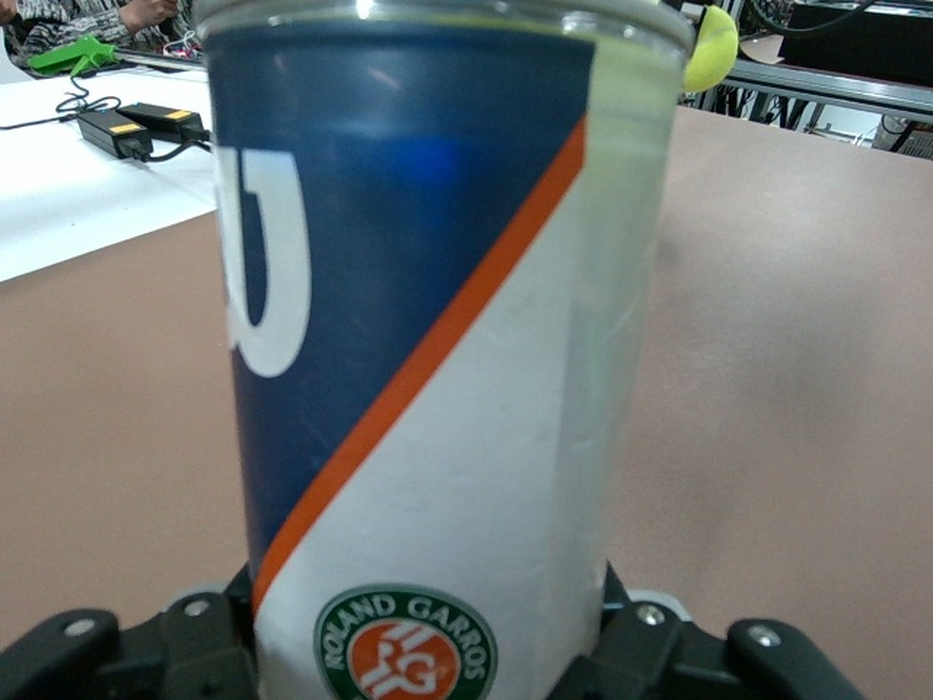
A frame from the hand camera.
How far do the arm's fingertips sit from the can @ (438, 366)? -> 107 millimetres
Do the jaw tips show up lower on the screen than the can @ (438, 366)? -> yes
